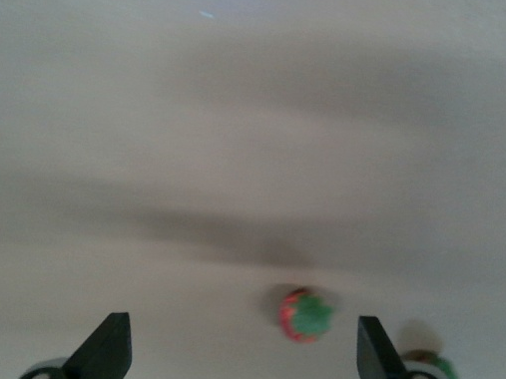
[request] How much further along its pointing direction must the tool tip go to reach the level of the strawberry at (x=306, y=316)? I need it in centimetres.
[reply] about 6.4 cm
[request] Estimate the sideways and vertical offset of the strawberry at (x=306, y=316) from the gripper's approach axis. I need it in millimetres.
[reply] 32 mm to the right; 29 mm down
